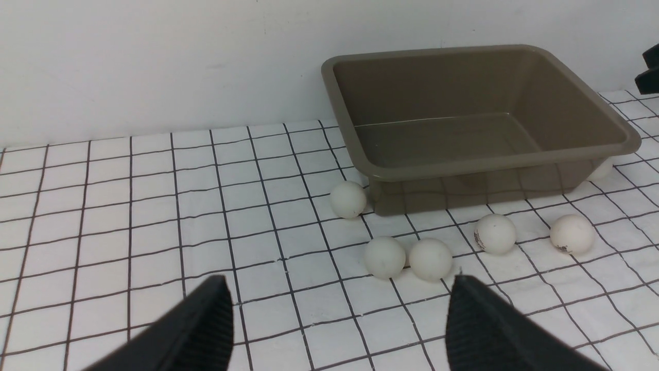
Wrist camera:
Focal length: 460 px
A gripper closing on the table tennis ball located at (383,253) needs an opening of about 3.9 cm.
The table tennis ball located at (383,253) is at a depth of 43.5 cm.
